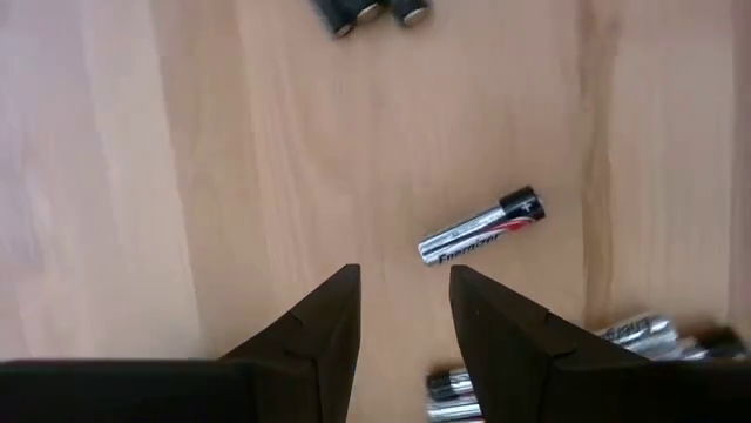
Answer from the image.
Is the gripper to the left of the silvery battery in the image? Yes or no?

Yes

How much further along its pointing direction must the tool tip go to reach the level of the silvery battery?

~4.0 cm

